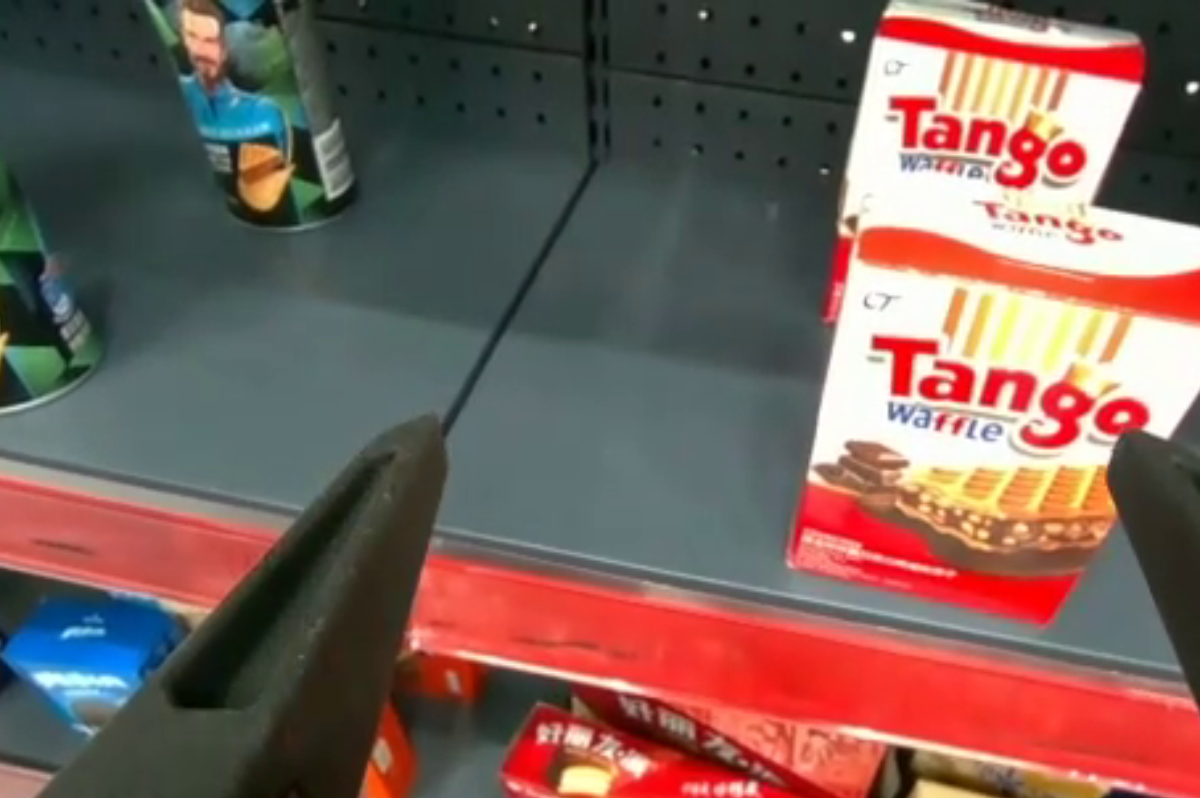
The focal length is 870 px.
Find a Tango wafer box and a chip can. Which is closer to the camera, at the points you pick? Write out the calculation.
Tango wafer box: at (1040, 315), depth: about 22.7 cm
Chip can: at (241, 43), depth: about 37.9 cm
Depths: 22.7 < 37.9
Closer to the camera: Tango wafer box
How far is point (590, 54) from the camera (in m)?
0.503
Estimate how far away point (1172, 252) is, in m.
0.237
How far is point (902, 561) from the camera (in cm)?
31.3
